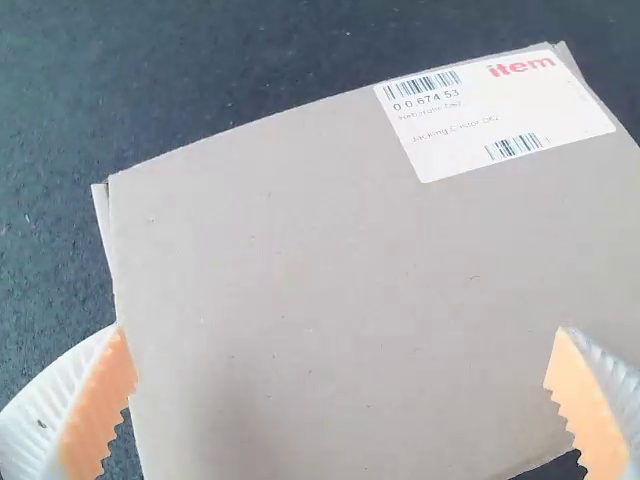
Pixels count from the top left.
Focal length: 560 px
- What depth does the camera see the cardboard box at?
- 0.15m
